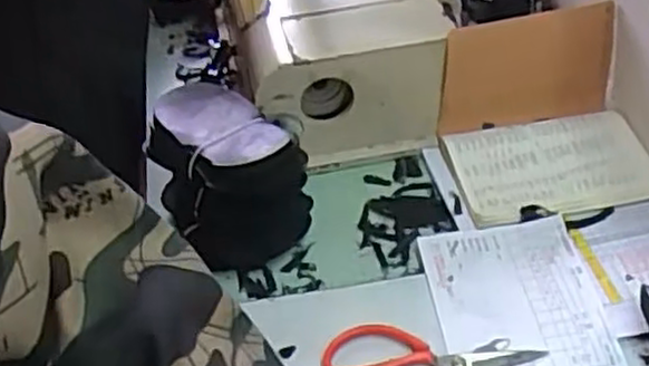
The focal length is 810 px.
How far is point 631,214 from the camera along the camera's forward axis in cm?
82.2

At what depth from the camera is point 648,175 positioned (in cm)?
85.1

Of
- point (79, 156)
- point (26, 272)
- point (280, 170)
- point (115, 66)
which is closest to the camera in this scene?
point (26, 272)

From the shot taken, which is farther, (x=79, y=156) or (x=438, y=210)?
(x=438, y=210)

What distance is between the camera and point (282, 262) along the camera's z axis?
31.86 inches

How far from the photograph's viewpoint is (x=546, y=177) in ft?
2.81

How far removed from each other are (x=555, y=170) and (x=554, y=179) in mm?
12

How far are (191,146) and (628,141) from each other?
1.558 feet

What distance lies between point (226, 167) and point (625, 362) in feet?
1.27

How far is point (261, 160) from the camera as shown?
76.9 centimetres

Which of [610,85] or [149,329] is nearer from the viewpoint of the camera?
[149,329]

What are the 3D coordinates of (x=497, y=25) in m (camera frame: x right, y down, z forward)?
(0.179, -0.163, 0.848)

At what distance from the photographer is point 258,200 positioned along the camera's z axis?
2.539ft

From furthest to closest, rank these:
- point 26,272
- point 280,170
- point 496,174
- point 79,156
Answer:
point 496,174, point 280,170, point 79,156, point 26,272

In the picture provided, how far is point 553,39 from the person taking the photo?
2.850ft

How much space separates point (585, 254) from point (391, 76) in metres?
0.27

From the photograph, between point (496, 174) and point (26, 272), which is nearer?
point (26, 272)

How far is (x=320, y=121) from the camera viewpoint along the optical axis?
896mm

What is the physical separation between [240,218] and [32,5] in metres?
0.38

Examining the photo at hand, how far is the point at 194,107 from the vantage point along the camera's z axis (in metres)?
0.84

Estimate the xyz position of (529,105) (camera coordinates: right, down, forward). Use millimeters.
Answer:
(227, -86, 909)

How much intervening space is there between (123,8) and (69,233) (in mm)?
627

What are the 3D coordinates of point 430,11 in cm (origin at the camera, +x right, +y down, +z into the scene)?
(11.3, -18.2, 86.8)
